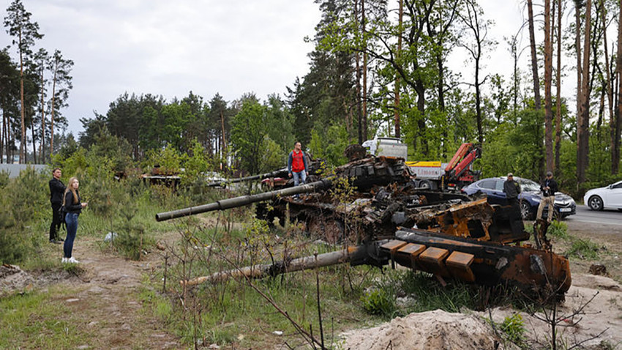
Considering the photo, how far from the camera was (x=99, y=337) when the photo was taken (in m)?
4.33

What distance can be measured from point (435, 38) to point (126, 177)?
1786cm

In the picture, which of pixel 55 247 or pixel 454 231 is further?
pixel 55 247

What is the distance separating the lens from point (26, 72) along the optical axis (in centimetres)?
4212

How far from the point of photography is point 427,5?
24281 mm

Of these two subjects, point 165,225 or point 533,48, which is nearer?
point 165,225

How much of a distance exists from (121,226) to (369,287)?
5604 millimetres

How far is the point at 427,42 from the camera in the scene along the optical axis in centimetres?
2284

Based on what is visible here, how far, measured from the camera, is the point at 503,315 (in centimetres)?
489

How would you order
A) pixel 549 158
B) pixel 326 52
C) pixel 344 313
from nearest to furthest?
1. pixel 344 313
2. pixel 549 158
3. pixel 326 52

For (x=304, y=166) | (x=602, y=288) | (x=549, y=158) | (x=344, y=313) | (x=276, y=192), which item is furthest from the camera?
(x=549, y=158)

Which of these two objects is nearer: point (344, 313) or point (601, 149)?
point (344, 313)

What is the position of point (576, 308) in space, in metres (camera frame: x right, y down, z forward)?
(3.40, 1.71, 5.48)

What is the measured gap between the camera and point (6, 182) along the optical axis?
1236 cm

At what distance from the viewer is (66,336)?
14.1ft

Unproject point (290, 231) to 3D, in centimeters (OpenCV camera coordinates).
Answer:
(-37, 104, 795)

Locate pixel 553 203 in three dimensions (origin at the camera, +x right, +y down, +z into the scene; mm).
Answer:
(7140, 829, 12609)

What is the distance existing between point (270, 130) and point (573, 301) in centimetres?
4104

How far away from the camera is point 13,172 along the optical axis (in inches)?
1249

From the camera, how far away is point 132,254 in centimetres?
846

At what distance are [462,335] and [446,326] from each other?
0.44 ft

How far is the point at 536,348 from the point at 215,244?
18.2 ft

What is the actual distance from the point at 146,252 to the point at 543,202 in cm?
1112
